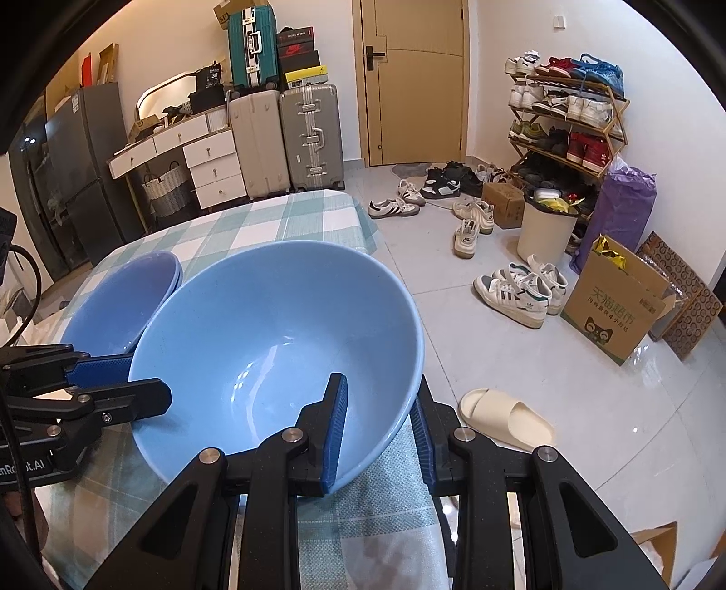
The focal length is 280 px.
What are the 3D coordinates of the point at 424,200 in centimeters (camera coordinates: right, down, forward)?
(30.8, -71.5, 162.8)

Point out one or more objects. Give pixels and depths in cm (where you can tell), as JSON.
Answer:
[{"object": "cardboard box", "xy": [613, 304], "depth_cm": 71.1}, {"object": "light blue bowl", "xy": [277, 345], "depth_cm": 22.4}, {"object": "bin", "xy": [547, 232], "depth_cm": 101.3}, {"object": "darker blue bowl", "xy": [123, 300]}, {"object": "slipper", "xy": [508, 418], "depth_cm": 63.9}]

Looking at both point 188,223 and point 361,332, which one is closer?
point 361,332

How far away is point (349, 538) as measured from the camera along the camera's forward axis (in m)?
0.150

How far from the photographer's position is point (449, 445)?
3.05 inches

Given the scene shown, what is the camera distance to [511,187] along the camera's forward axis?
144.4 centimetres

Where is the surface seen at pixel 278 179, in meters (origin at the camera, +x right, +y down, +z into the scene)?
(-0.691, -0.956, 1.732)

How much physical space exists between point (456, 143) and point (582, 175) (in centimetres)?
157.6

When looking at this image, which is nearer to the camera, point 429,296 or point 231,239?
point 231,239

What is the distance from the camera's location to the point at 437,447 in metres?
0.077

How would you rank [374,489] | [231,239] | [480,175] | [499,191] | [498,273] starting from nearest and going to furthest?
[374,489] → [231,239] → [498,273] → [499,191] → [480,175]

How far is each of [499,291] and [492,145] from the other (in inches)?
71.15

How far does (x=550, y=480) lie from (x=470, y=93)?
297.6 centimetres

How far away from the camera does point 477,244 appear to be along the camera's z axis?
1.314 m

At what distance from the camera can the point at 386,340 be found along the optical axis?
0.172 metres

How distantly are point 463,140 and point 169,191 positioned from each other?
271.0 centimetres

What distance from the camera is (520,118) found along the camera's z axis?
4.275 feet

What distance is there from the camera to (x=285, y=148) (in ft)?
5.266
